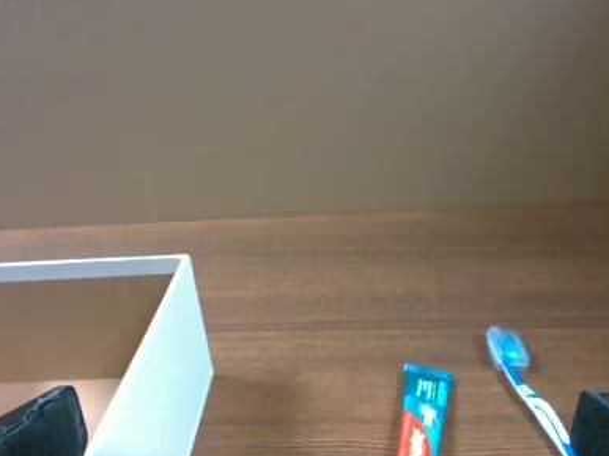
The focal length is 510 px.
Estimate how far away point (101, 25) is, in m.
0.527
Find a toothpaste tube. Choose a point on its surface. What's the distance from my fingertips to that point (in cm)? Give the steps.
Where the fingertips would meet: at (340, 413), depth ≈ 9.5 cm
Toothpaste tube: at (428, 382), depth ≈ 34.7 cm
Ahead = object depth - fingertip depth = 34.7 - 9.5 = 25.2 cm
Right of the fingertips ≈ 6.0 cm
Down from the fingertips ≈ 7.2 cm
Distance = sqrt(ahead^2 + right^2 + down^2) = sqrt(25.2^2 + 6.0^2 + 7.2^2) = 26.9 cm
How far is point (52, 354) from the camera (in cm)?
37.1
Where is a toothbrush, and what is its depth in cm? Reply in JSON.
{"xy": [509, 353], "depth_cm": 37.2}
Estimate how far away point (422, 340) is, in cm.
40.5
